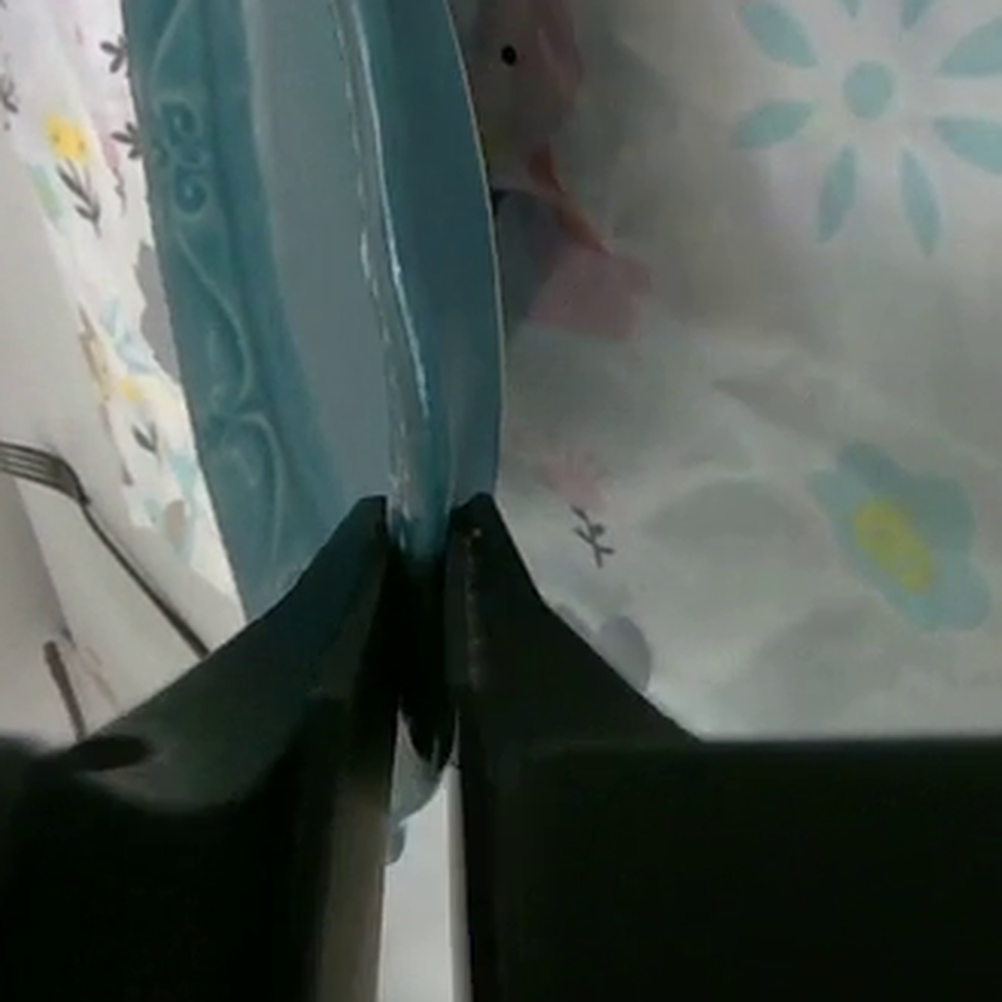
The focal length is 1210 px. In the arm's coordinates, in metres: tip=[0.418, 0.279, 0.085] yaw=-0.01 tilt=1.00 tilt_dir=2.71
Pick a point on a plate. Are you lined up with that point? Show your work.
Plate: pixel (289, 141)
Spot straight below the gripper: (715, 393)
Offset right in the picture: about -0.102 m
Offset up in the picture: about 0.011 m
Picture right, in the arm's axes = (cos(yaw), sin(yaw)) = (cos(-0.01), sin(-0.01)) = (1.000, -0.010)
Picture up, in the arm's axes = (-sin(yaw), cos(yaw)) = (0.010, 1.000)
Move = offset right * picture right + offset up * picture up = -0.102 * (1.000, -0.010) + 0.011 * (0.010, 1.000) = (-0.102, 0.012) m
Target = tip + move = (0.418, 0.279) + (-0.102, 0.012) = (0.316, 0.291) m
Distance to move = sqrt((-0.102)^2 + 0.012^2) = 0.103 m
Lined up (within 0.02 m)? 0.103 >= 0.02, so no
